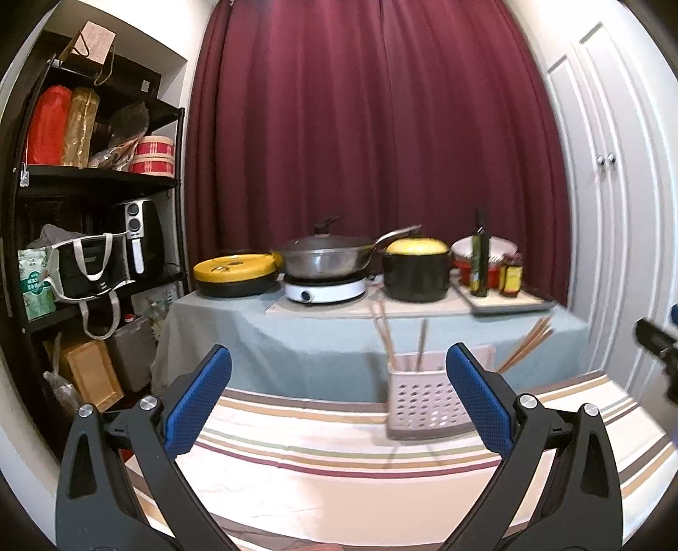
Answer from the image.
[request] The surface at [229, 240] is how far from the camera?
[reply] approx. 115.1 centimetres
[request] Where in the image do you see the striped tablecloth, and how far from the camera (in centimetres)?
[reply] [339, 462], 33.9 centimetres
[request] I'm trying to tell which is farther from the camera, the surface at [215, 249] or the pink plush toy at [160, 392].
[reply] not in the image
